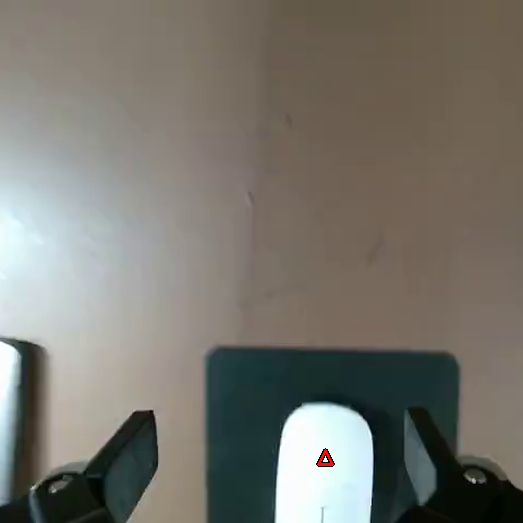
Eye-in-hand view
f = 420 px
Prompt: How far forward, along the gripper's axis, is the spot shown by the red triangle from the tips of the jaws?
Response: About 0.099 m.

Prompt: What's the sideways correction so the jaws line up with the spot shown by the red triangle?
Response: 0.019 m to the right.

